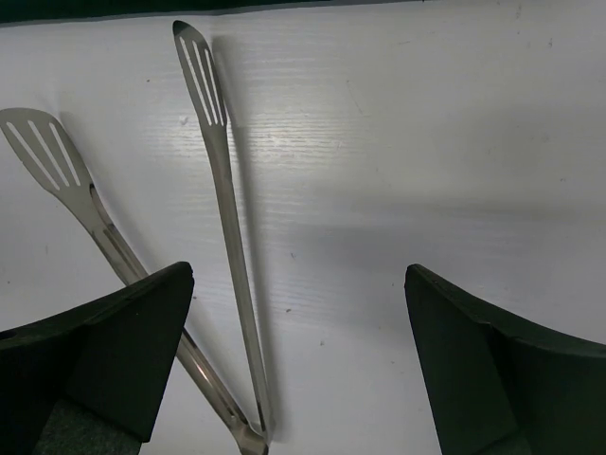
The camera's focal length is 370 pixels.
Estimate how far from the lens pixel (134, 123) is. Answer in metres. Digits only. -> 0.235
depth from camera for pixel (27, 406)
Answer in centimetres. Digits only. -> 6.5
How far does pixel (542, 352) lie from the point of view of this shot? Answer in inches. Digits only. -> 2.5
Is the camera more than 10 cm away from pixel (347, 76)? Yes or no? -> yes
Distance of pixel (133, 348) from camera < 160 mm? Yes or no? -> yes
